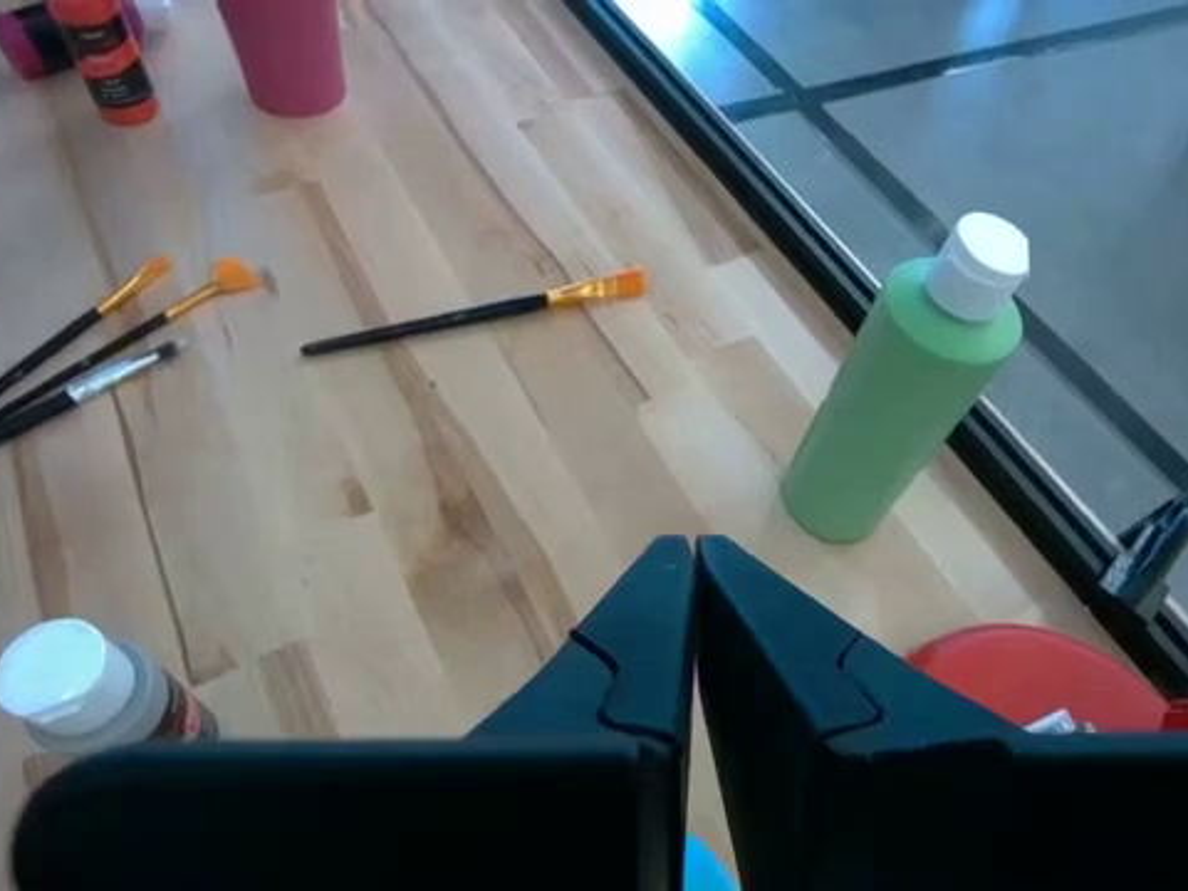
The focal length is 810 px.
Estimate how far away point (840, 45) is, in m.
2.25
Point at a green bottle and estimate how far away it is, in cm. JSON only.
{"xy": [941, 330], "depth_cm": 26.8}
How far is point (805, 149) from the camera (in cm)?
194.7
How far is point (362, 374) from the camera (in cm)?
39.7
